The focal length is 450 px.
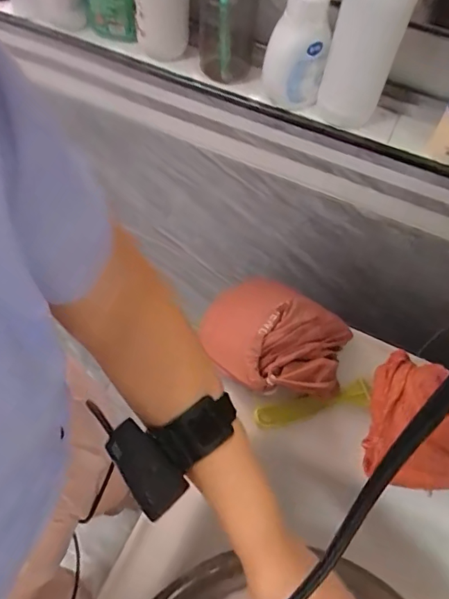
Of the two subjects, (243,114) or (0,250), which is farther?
(243,114)

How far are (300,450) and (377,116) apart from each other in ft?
1.54

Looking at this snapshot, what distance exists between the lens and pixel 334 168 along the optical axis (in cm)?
65.1

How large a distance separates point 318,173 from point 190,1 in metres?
0.30

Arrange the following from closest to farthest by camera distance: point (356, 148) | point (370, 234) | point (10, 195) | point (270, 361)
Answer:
point (10, 195)
point (270, 361)
point (356, 148)
point (370, 234)

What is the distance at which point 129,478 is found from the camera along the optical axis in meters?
0.34

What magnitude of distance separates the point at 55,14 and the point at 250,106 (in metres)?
0.32

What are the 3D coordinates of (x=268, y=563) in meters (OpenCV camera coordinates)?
(0.032, 0.194, 0.337)

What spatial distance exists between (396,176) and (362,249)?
16.5 cm

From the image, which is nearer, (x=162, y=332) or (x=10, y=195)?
(x=10, y=195)

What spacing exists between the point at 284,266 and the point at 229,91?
368mm

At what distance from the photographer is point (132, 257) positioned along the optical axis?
346 mm

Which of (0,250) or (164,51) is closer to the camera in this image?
(0,250)

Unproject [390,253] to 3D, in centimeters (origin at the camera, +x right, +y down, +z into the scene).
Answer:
(27.0, -7.5, 73.8)

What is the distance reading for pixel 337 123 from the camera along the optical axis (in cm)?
58.7

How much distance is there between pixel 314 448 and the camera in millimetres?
549

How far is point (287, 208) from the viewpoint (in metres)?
0.75

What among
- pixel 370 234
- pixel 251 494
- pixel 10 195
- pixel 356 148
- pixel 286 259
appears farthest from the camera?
pixel 286 259

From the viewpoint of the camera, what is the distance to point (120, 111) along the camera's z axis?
2.435ft

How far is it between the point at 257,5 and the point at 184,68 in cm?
12.3

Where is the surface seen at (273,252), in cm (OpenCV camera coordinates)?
(9.3, -9.1, 86.9)

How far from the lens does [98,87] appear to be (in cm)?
72.7

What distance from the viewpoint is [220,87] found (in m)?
0.61
